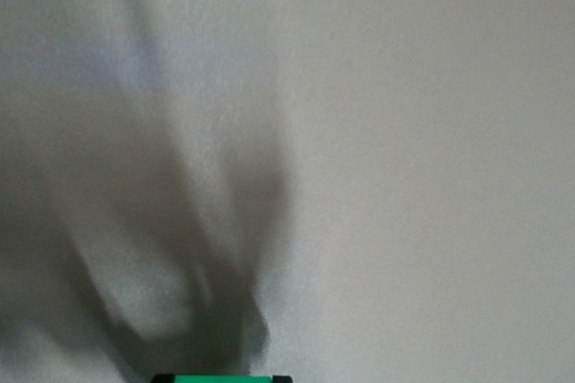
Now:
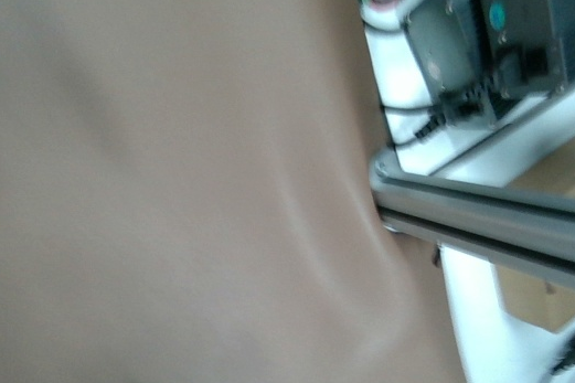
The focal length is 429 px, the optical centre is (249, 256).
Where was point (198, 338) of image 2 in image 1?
[382, 319]
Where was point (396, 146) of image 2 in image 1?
out of view
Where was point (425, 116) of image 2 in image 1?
out of view
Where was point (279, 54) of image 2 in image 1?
out of view
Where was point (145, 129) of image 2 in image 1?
out of view
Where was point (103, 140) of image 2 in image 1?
out of view
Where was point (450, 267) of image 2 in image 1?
out of view
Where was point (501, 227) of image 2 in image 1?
out of view
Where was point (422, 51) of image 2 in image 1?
out of view
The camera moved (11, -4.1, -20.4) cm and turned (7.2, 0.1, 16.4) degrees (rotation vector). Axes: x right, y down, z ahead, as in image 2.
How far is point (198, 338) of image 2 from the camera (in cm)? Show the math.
In image 1: (382, 319)
Lens distortion: small
With the camera's turn undone = (382, 319) rotated by (-7.2, -0.1, -16.4) degrees = (404, 333)
Disparity in x = 404 - 198 = 206 px
Pixels from centre = 404 - 249 = 155 px
Depth = (focal length · move right - pixels from centre · move ahead) / disparity = (429 · 11 - 155 · (-20.4)) / 206 = (4719 - (-3162)) / 206 = 7881 / 206 = 38.3 cm
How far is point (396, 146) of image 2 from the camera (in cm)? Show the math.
In image 1: out of view, so can't triangulate
Depth by eye ≈ 39.7 cm
